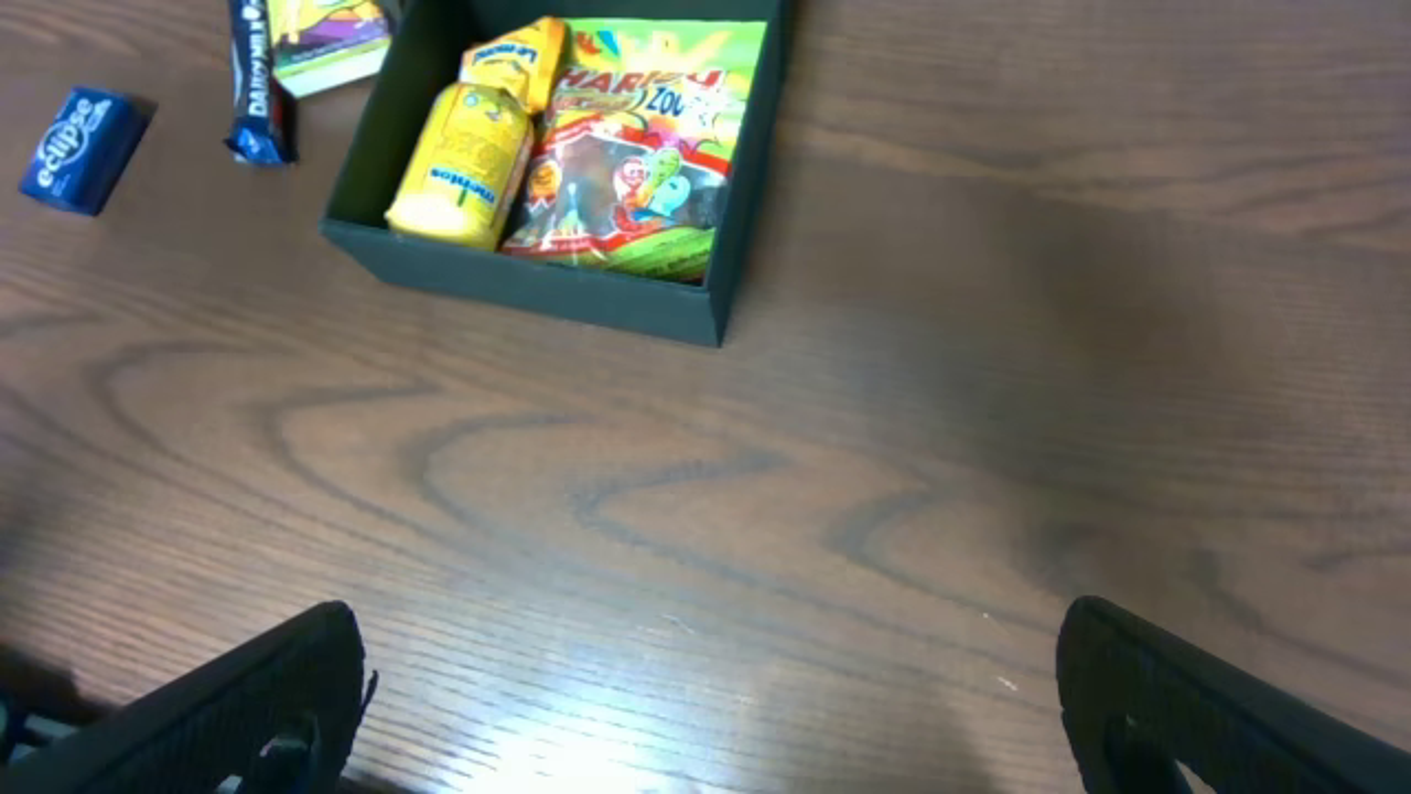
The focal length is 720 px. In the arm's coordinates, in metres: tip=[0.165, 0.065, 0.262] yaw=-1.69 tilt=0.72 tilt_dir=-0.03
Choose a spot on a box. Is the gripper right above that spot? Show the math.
Box: pixel (669, 309)
Going straight down, the gripper lands at: (745, 619)
Error right in the picture ≈ -0.034 m
Error up in the picture ≈ 0.146 m
Picture right, in the arm's axes = (cos(yaw), sin(yaw)) = (cos(-1.69), sin(-1.69)) = (-0.119, -0.993)
Picture up, in the arm's axes = (-sin(yaw), cos(yaw)) = (0.993, -0.119)
Move = error right * picture right + error up * picture up = -0.034 * (-0.119, -0.993) + 0.146 * (0.993, -0.119) = (0.149, 0.016) m
Target = tip + move = (0.165, 0.065) + (0.149, 0.016) = (0.314, 0.081) m
Distance to move = sqrt(0.149^2 + 0.016^2) = 0.150 m
Lined up (within 0.02 m)? 0.150 >= 0.02, so no
